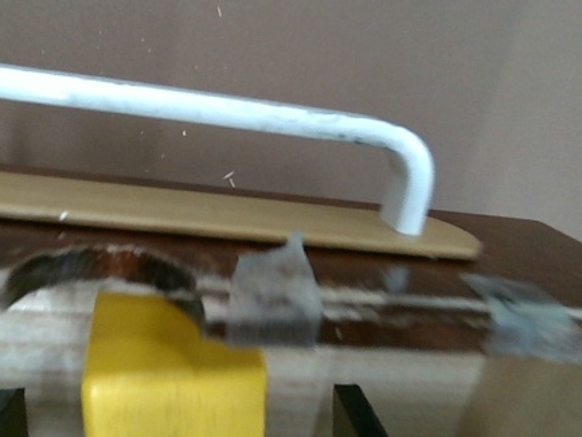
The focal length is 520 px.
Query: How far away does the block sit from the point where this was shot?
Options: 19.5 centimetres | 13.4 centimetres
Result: 13.4 centimetres
